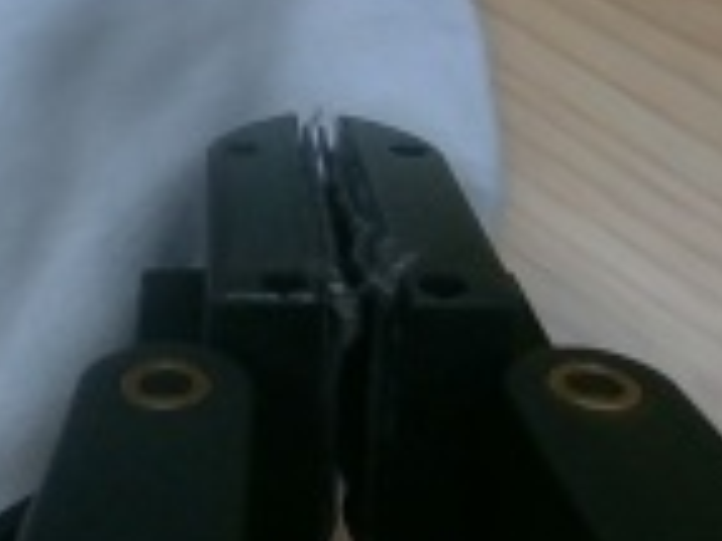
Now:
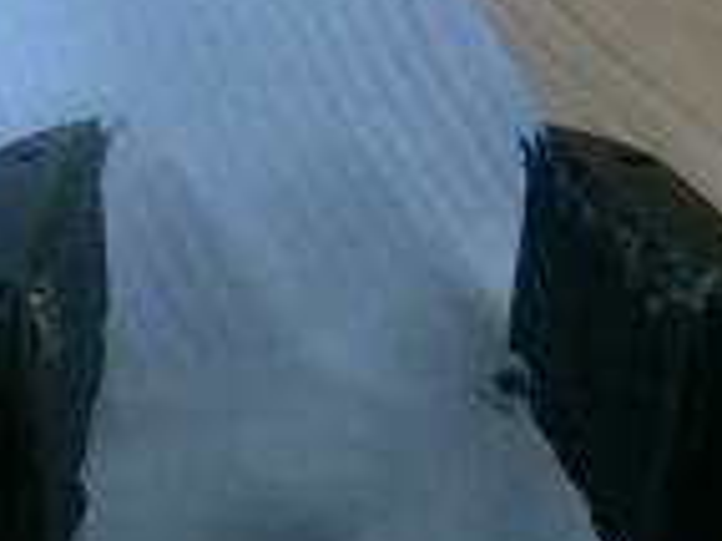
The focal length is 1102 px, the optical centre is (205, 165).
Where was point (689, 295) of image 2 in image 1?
on the gripper
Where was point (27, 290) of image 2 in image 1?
on the gripper
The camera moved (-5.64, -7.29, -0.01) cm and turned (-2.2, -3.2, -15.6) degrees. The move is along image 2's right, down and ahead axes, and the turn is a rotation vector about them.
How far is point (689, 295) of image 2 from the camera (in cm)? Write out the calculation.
Same point in image 1: it moves with the camera, so can't triangulate
Depth by eye ≈ 7.3 cm
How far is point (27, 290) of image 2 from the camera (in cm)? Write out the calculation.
Same point in image 1: it moves with the camera, so can't triangulate
Depth by eye ≈ 7.3 cm
